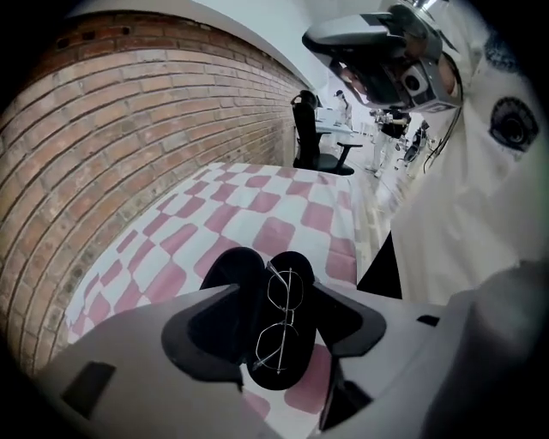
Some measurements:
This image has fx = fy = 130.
- line length the case located at (232, 267) to the spot at pixel (200, 136) (centimeters): 58.5
- the case located at (232, 267) depth estimate (centimeters): 17.2
- lens-to-spot at pixel (200, 136) distance (centimeters): 46.0
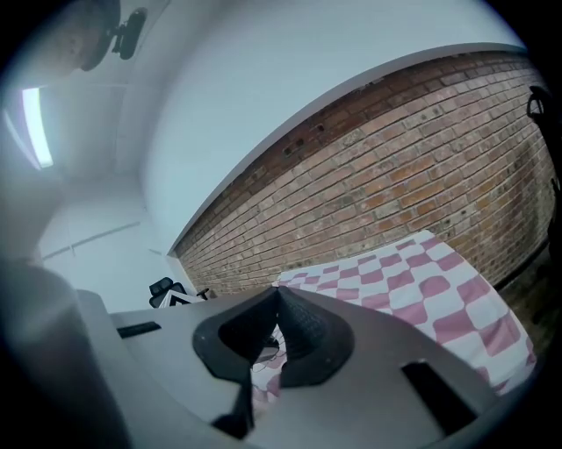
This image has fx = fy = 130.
- line length the spot at pixel (187, 194) to the spot at pixel (352, 274) (centimeters): 119.6
- the spot at pixel (378, 127) depth estimate (centimeters): 41.2
- lens-to-spot at pixel (351, 299) distance (centimeters): 36.6
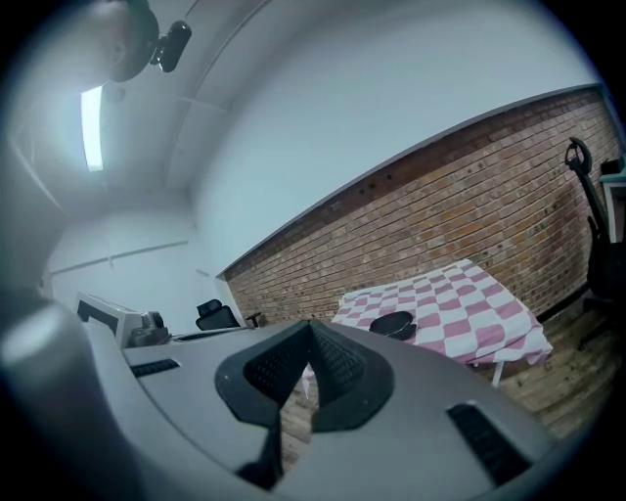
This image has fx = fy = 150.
- line length the spot at pixel (201, 167) to the dark case located at (395, 324) (centimeters): 281.5
- the dark case located at (395, 324) depth estimate (centimeters): 46.3
- lens-to-spot at pixel (392, 258) distance (centimeters): 86.2
